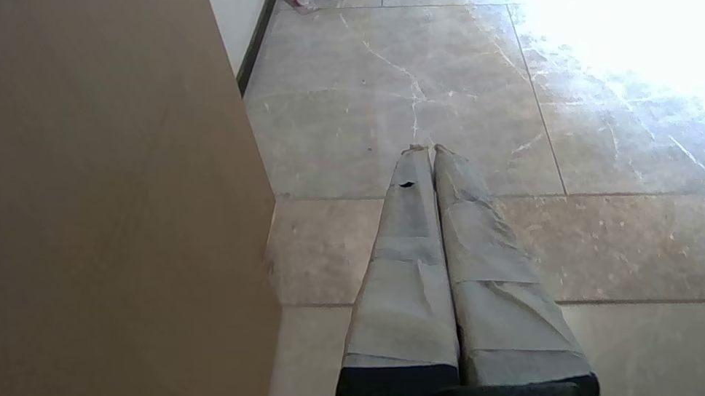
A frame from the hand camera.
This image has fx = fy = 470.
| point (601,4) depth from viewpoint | 146.8 cm |
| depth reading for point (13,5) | 29.4 cm |
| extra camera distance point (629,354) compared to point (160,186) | 28.2 cm |
